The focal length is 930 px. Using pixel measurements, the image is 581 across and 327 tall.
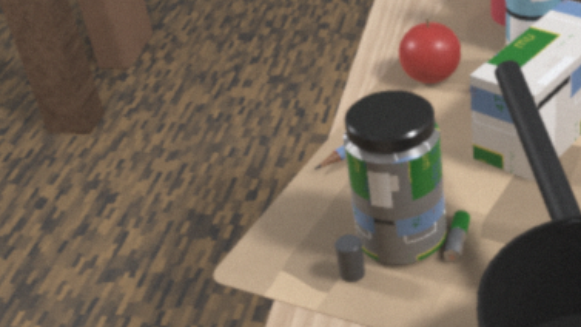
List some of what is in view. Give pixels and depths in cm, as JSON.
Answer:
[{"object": "jar", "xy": [395, 176], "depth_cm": 68.4}]

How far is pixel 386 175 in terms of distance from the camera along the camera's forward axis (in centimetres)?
68.4

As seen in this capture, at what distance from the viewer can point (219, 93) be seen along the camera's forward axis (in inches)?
88.31

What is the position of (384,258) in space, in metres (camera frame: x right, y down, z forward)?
(0.074, 0.075, 0.736)

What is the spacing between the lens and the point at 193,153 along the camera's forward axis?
205.4cm

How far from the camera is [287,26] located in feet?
8.099

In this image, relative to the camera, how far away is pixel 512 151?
0.800m

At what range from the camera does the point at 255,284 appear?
752 mm

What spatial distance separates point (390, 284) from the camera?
0.727 metres

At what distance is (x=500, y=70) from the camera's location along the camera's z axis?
2.394 feet
